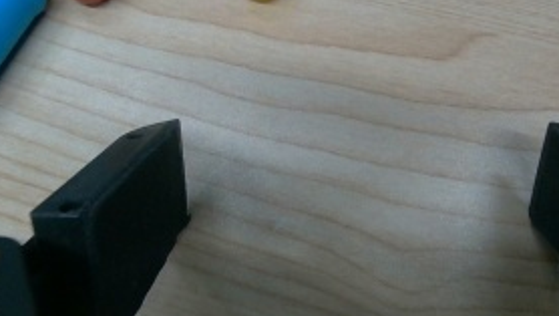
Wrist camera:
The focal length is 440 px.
Estimate, in the real 3D scene, the distance from the point at x=226, y=268 to the point at x=117, y=125. Give it in m. Return JSON. -> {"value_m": 0.048}
I'm trying to tell which is farther from the camera, the point at x=226, y=268 or the point at x=344, y=9. Return JSON. -> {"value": "point at x=344, y=9"}
The point at x=387, y=13 is how far from the point at x=379, y=202 (m)? Return JSON. -> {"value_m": 0.059}
Estimate depth: the point at x=379, y=202. Give it in m. Return JSON. -> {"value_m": 0.103}
Guess how far the point at x=280, y=41 is from the lens. Give it in m. Return JSON. -> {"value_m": 0.124}
Estimate the real-world distance between the point at x=99, y=141 and the point at x=344, y=9. Give it in m. Return JSON. -> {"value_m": 0.078}
Can you tell how far the point at x=117, y=125 is from the camera (m)? Return JSON. -> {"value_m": 0.117}
Depth of the point at x=387, y=13 from the viewer (m)? Return JSON. -> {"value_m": 0.125}
